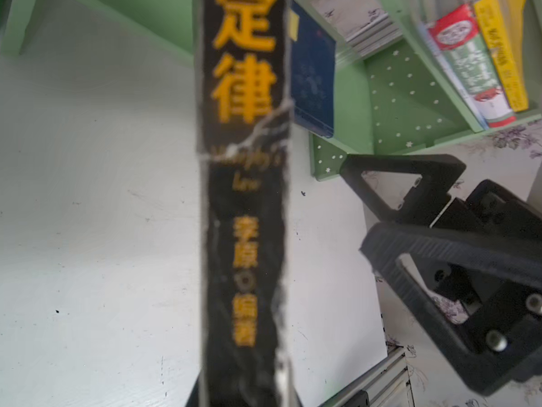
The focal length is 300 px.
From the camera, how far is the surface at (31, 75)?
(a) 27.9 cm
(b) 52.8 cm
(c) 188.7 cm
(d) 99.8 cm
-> a
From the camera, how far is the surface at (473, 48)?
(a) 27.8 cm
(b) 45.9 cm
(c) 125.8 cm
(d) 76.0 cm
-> a
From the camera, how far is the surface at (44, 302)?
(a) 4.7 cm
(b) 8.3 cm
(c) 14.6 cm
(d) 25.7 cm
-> d
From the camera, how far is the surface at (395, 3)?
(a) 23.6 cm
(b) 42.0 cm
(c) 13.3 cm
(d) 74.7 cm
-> a
